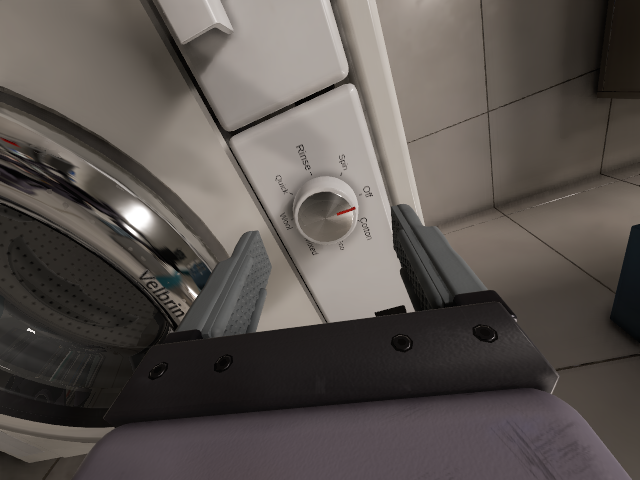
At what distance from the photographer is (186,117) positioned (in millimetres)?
180

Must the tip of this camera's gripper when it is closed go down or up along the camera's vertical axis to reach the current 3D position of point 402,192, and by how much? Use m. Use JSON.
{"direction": "up", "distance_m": 0.037}

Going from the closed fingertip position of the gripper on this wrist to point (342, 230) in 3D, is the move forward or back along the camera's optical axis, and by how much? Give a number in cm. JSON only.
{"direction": "forward", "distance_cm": 4.1}

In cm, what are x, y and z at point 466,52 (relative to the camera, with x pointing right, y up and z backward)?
(35.8, 45.8, -62.2)

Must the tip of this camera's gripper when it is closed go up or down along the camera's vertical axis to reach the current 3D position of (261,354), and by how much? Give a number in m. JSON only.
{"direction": "down", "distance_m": 0.029}

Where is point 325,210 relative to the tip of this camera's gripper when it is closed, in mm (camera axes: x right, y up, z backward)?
(0, 21, -33)

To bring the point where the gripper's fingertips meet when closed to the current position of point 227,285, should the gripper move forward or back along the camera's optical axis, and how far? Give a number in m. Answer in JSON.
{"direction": "back", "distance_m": 0.045}

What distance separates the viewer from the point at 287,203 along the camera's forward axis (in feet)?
0.679

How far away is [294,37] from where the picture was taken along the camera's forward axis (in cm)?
15.2

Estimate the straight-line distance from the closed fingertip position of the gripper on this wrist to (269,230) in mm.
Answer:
87

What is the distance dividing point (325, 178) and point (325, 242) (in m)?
0.049

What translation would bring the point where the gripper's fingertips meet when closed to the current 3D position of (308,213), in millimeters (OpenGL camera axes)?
(-13, 19, -35)

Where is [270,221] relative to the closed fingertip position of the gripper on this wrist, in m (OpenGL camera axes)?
(-0.048, 0.015, -0.071)

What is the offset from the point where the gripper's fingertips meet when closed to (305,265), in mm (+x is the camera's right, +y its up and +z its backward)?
(-18, -25, -85)

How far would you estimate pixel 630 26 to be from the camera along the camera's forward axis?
543 mm

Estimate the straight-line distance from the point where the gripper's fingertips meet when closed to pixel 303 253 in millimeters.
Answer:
82

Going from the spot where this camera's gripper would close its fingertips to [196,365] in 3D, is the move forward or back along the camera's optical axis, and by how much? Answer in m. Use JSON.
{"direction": "back", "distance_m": 0.090}

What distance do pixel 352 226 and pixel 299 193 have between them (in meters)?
0.047

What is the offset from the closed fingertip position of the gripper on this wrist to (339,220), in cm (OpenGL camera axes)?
(1.0, 1.4, -3.7)

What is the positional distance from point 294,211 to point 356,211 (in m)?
0.046
